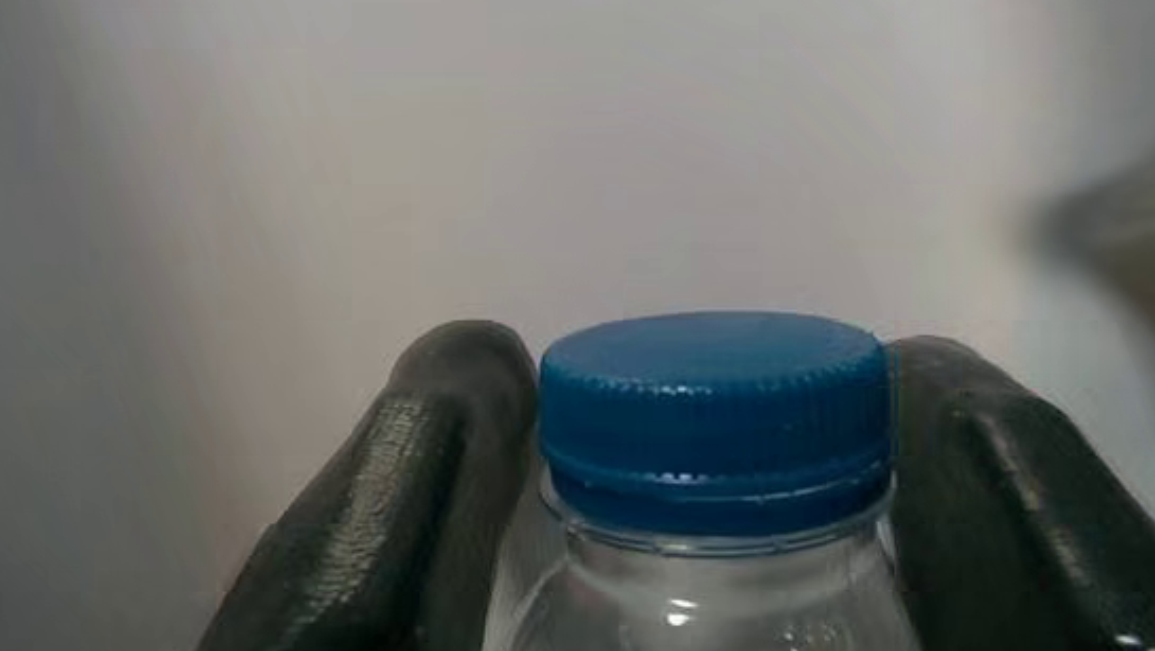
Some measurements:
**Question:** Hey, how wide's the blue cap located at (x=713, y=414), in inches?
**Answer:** 1.2 inches.

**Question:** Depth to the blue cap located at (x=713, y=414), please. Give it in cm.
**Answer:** 6.9 centimetres.

